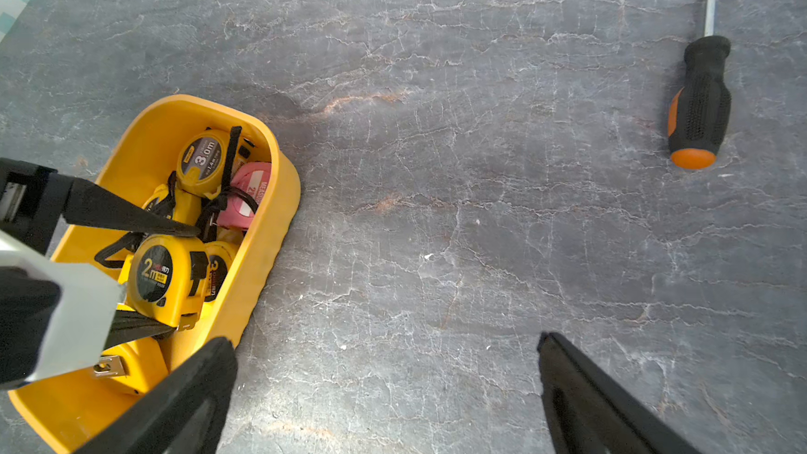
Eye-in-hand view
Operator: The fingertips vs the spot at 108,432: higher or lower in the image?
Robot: higher
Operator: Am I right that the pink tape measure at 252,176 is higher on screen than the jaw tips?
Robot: yes
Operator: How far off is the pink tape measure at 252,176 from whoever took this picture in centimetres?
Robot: 28
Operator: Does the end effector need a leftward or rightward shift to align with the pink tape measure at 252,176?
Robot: left
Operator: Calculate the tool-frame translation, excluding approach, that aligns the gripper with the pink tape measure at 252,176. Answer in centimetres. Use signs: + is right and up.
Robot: (-12, -3)
